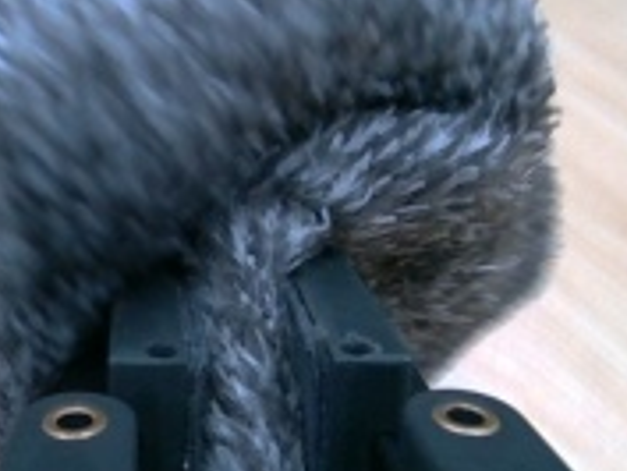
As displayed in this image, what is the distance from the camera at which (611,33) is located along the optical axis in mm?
442

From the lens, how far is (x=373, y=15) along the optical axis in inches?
3.32

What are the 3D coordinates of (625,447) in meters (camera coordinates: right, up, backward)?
(0.089, -0.062, -0.245)

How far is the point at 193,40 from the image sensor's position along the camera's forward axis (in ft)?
0.25

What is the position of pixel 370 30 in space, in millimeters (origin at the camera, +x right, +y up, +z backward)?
(6, 22, -85)

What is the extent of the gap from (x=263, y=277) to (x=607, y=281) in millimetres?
240

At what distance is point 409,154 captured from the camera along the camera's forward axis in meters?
0.09

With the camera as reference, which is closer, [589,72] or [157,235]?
[157,235]

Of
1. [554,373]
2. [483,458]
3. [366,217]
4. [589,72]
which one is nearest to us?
[483,458]

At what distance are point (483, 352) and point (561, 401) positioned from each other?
2.6cm

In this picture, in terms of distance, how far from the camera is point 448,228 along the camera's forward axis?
0.10 metres

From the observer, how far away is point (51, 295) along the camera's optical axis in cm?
7.7

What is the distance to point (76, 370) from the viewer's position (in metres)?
0.08

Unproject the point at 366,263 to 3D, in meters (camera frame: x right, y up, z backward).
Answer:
(0.006, -0.003, -0.096)

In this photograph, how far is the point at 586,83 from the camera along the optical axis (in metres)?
0.40

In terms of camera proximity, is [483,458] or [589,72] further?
[589,72]

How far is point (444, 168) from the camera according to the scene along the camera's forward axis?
9.2 cm

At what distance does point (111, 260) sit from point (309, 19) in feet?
0.11

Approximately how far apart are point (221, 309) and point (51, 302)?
0.02 meters

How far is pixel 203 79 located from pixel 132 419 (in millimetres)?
34

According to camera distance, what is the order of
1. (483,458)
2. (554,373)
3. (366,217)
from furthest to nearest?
(554,373) → (366,217) → (483,458)

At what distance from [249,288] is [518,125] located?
0.04 m

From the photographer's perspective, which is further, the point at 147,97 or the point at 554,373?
the point at 554,373
